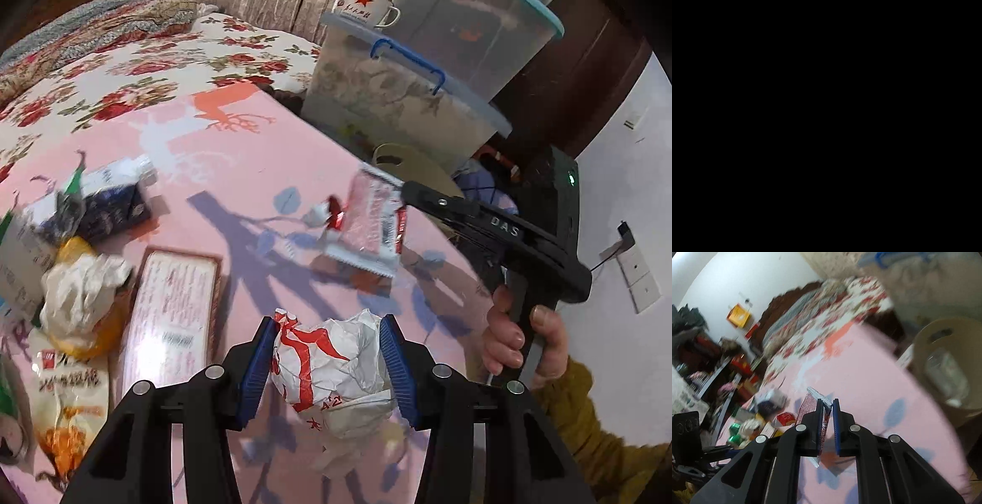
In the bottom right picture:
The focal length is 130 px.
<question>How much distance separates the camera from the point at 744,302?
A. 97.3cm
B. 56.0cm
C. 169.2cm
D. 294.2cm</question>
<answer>C.</answer>
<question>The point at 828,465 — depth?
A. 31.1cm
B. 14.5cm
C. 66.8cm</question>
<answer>B.</answer>
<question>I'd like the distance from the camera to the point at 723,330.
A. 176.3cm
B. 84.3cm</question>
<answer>A.</answer>
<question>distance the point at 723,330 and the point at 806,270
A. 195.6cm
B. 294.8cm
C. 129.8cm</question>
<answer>A.</answer>
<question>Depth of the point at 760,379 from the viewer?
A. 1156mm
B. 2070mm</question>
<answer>B.</answer>
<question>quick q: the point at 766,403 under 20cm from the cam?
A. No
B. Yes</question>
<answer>A.</answer>
